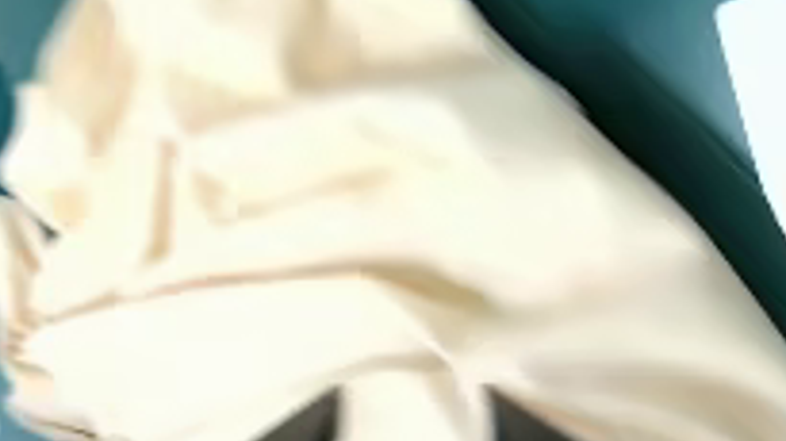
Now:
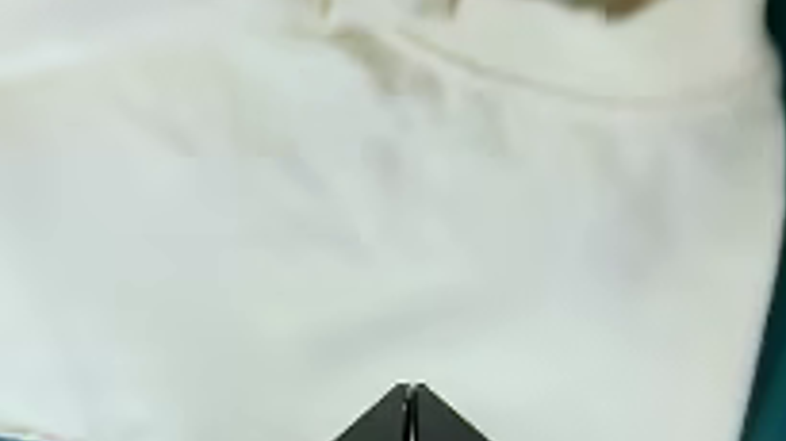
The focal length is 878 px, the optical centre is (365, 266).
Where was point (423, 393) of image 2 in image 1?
on the gripper
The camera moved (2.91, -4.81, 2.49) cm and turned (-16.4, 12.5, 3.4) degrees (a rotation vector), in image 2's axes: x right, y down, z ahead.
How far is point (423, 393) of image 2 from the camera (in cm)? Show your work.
Match in image 1: it moves with the camera, so can't triangulate
Depth: about 15.9 cm
